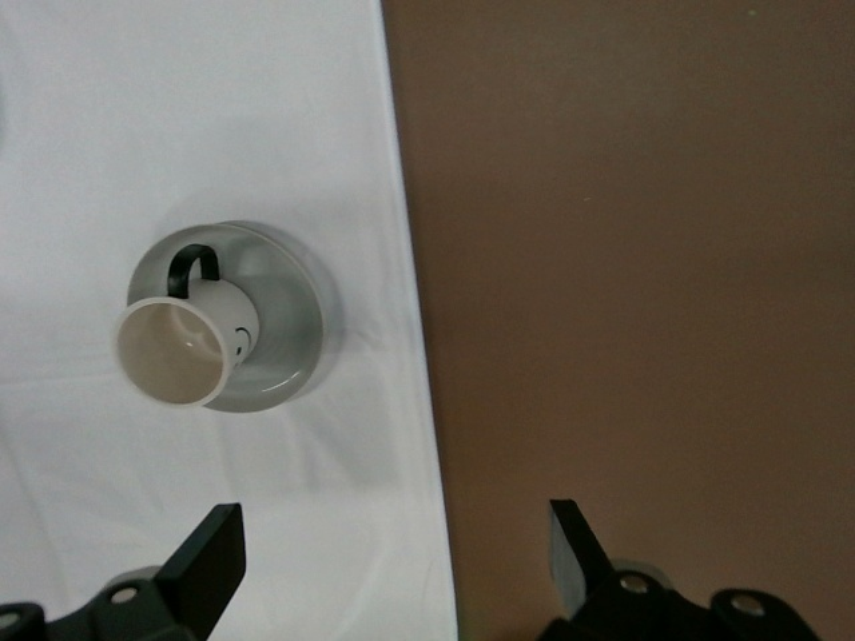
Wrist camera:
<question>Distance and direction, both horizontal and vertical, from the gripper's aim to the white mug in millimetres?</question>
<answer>227 millimetres to the left / 4 millimetres up</answer>
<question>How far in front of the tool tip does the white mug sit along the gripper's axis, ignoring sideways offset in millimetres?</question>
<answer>around 334 millimetres</answer>
